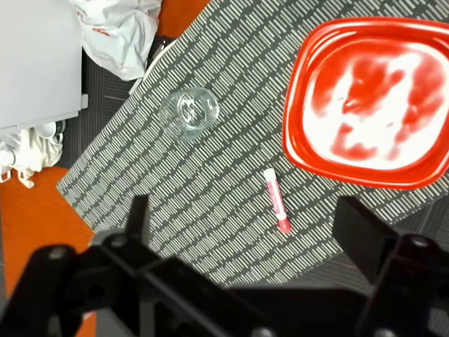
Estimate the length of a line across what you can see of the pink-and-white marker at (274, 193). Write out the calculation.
True size: about 12.5 cm
Edge pixels: (267, 169), (286, 233)
Size in the image = sqrt((286 - 267)^2 + (233 - 169)^2) = 67 px
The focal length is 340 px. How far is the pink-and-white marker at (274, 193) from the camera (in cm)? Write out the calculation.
Distance from the camera = focal length * true size / size in the image = 340 * 12.5 / 67 = 63.4 cm
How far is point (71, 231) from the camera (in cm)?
159.3
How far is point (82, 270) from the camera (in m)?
0.110
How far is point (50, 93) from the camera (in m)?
1.148
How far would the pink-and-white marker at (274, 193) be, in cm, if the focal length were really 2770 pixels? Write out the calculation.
Distance from the camera = focal length * true size / size in the image = 2770 * 12.5 / 67 = 516.8 cm
